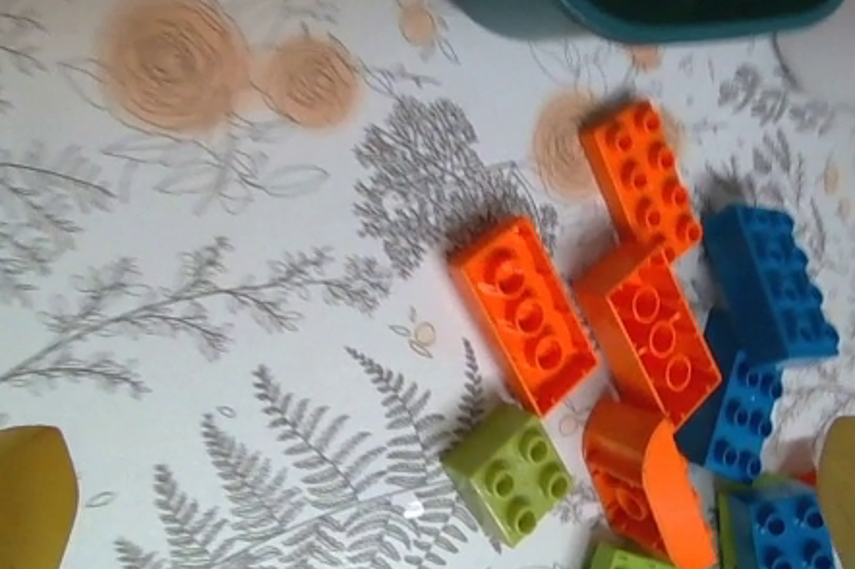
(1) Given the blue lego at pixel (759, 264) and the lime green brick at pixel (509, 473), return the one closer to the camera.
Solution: The lime green brick is closest.
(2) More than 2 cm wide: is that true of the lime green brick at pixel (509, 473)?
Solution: yes
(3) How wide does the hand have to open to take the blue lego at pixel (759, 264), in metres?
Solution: That'd be about 0.036 m.
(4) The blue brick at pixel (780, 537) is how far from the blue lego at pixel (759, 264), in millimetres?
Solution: They're about 105 mm apart.
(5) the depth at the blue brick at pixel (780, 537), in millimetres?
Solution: 289 mm.
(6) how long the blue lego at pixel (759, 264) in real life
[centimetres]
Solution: Somewhere around 6.4 cm.
